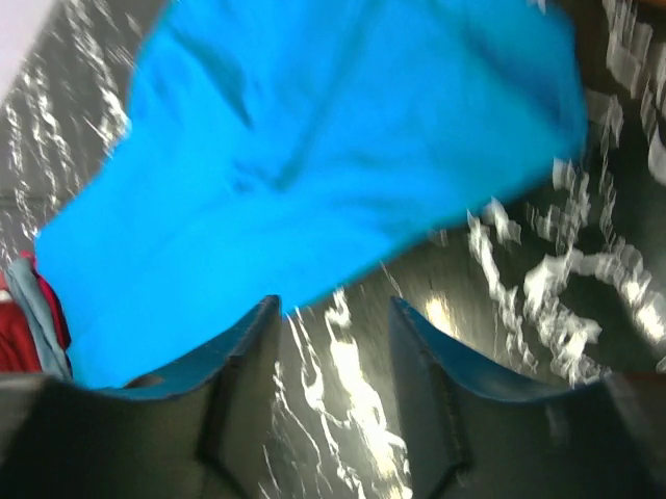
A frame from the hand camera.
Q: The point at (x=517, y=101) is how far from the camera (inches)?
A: ~8.0 inches.
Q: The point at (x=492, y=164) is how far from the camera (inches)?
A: ~8.4 inches.
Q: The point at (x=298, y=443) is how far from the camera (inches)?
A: ~12.5 inches.
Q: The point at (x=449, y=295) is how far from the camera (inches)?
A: ~9.4 inches.
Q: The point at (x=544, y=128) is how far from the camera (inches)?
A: ~7.8 inches.
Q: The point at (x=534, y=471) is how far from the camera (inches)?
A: ~1.9 inches.
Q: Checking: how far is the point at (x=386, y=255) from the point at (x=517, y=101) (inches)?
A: ~4.4 inches.
